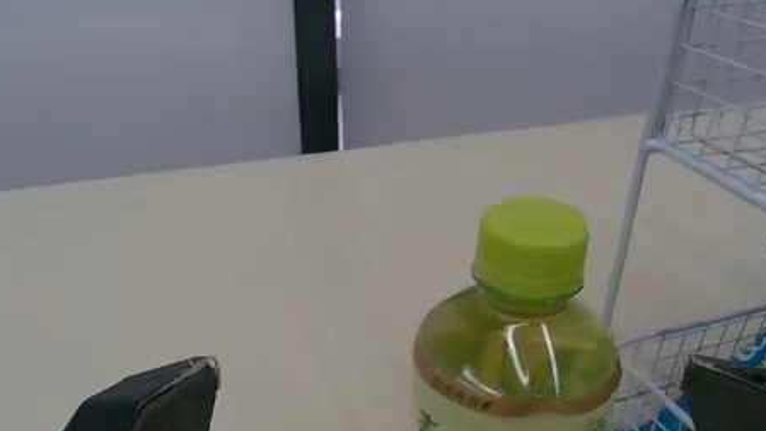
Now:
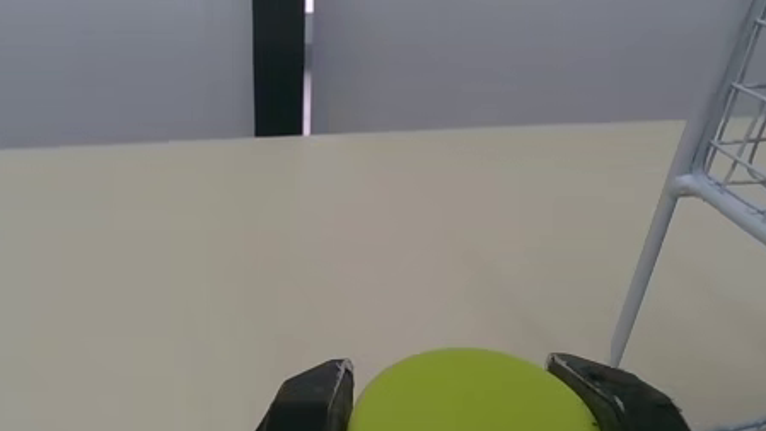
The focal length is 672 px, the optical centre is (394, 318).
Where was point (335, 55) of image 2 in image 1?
[363, 76]
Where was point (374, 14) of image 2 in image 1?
[395, 38]
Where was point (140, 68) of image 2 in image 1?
[200, 101]
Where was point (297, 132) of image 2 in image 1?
[334, 148]
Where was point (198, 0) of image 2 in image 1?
[247, 39]
